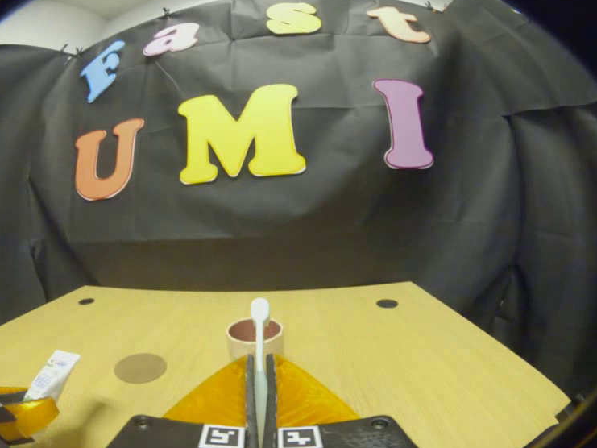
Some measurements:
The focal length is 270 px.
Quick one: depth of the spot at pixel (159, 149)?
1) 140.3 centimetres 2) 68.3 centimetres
2)
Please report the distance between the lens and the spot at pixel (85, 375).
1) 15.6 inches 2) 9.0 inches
2)
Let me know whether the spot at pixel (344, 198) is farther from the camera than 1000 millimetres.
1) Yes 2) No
2)
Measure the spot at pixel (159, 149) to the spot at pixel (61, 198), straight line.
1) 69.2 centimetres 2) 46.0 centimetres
2)
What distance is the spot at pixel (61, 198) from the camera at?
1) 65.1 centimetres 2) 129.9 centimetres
1)
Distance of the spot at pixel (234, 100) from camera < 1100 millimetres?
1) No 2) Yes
2)
